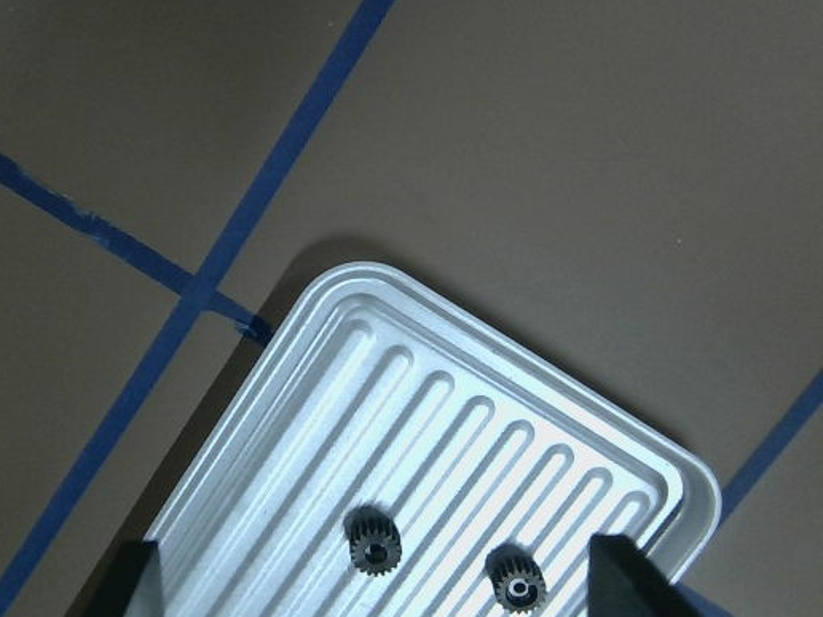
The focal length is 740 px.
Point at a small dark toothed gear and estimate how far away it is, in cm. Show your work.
Pixel: (374, 539)
Edges: (375, 517), (375, 574)
Apparent span = 574 − 517 = 57 px
Real span ≈ 2.3 cm
Distance from the camera = focal length × real span / apparent span = 740 × 2.3 / 57 = 29.9 cm
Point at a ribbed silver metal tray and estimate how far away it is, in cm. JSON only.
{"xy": [385, 399], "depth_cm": 30.5}
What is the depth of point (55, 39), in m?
0.276
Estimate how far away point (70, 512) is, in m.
0.315
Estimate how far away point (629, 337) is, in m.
0.303
